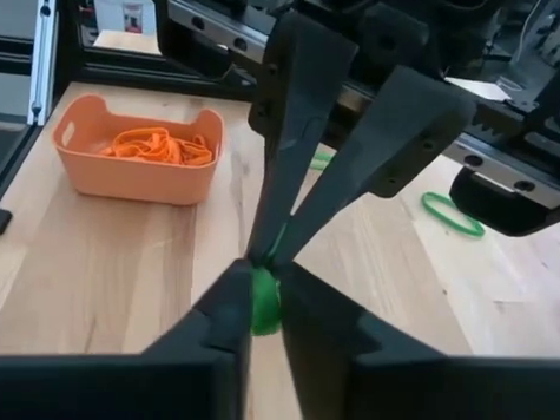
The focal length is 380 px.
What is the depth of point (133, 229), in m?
0.354
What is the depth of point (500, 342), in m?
0.324
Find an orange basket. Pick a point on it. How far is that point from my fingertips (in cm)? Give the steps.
Where the fingertips would meet: at (266, 275), depth ≈ 10.9 cm
Orange basket: at (114, 177), depth ≈ 34.8 cm
Ahead = object depth − fingertip depth = 34.8 − 10.9 = 23.9 cm
Right of the fingertips ≈ -11.5 cm
Down from the fingertips ≈ -4.8 cm
Distance = √(ahead² + right² + down²) = √(23.9² + (-11.5)² + (-4.8)²) = 27.0 cm
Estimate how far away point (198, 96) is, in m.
0.541
